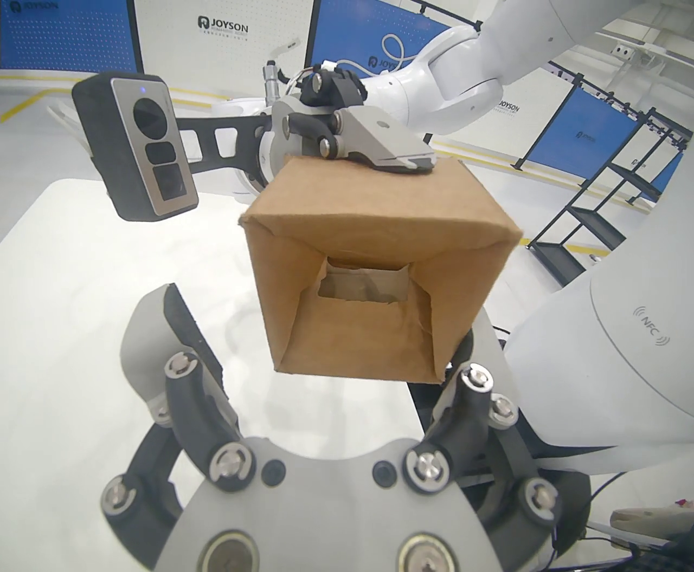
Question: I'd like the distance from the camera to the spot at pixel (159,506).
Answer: 63 millimetres

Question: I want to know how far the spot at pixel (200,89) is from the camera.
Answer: 2304 millimetres

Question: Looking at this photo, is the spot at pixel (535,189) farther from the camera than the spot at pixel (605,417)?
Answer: yes

